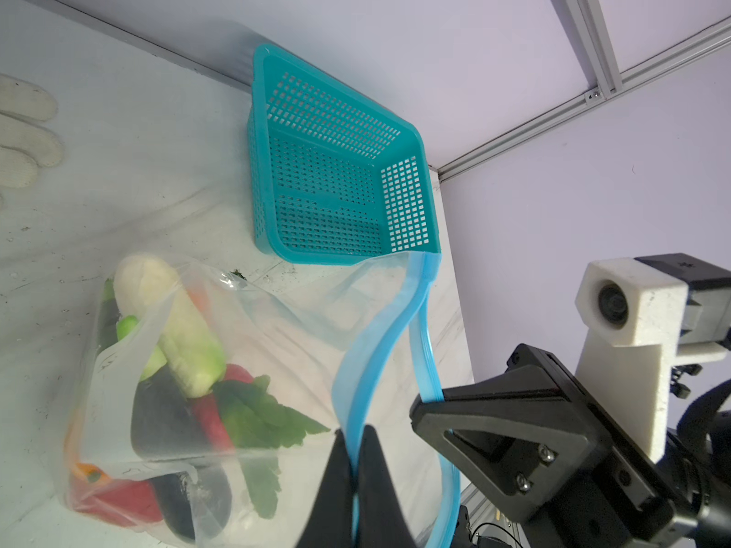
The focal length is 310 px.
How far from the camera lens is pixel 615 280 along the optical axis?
0.466ft

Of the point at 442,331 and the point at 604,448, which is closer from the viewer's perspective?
the point at 604,448

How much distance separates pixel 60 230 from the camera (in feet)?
0.950

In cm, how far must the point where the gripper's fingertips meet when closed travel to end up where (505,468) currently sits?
12.4

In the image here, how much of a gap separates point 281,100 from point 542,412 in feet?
1.531

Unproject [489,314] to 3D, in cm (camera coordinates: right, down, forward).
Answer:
(31.9, 9.9, 81.3)

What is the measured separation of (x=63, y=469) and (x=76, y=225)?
0.681ft

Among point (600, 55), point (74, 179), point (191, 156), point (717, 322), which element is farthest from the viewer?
point (600, 55)

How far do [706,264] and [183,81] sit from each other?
0.523 metres

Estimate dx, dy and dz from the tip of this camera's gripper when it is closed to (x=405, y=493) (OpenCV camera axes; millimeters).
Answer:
(73, 309, 452)

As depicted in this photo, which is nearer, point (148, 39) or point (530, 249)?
point (148, 39)

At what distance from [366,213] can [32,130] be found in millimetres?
451

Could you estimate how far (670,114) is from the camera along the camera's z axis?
0.577 metres

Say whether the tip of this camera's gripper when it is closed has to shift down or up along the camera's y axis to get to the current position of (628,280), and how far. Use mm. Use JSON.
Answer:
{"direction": "up", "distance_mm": 47}

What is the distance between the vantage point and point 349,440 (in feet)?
0.278

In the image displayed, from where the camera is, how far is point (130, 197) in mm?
335

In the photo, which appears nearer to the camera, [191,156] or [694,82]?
[191,156]

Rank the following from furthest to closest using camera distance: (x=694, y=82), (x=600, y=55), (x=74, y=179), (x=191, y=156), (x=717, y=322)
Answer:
(x=694, y=82) > (x=600, y=55) > (x=191, y=156) > (x=74, y=179) > (x=717, y=322)

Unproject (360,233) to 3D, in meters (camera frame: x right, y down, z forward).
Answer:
(-0.011, -0.072, 0.584)

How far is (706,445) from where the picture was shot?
17.0cm

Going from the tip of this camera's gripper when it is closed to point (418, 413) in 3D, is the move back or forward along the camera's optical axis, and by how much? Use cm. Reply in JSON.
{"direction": "forward", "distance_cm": 6.8}

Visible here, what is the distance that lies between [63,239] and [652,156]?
2.971 ft

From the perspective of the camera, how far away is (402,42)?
45.5 centimetres

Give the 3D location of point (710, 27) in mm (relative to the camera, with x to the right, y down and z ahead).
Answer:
(576, -386, 525)

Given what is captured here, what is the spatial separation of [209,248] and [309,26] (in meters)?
0.306

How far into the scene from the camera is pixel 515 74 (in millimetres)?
561

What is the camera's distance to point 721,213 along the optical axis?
539mm
